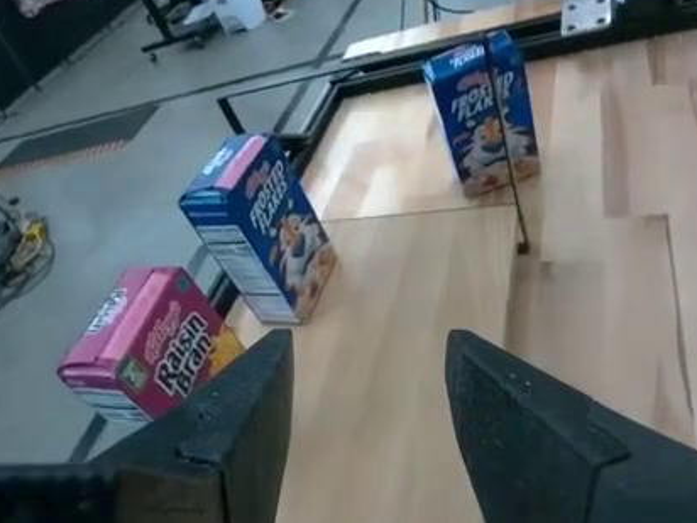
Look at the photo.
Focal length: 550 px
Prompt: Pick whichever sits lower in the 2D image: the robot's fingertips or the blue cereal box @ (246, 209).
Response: The robot's fingertips.

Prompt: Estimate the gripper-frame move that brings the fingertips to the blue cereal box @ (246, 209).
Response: Left: 5.8 cm, down: 3.4 cm and forward: 23.9 cm.

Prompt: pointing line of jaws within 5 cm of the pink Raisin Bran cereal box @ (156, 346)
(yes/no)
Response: No.

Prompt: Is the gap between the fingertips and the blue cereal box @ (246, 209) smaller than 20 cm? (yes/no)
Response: No.

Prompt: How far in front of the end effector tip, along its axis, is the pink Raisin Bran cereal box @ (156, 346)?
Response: 14.5 cm.

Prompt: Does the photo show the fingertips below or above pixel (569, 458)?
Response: Above.

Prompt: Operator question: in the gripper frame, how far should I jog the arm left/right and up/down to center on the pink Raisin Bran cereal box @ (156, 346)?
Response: Left: 9.3 cm and down: 7.9 cm.

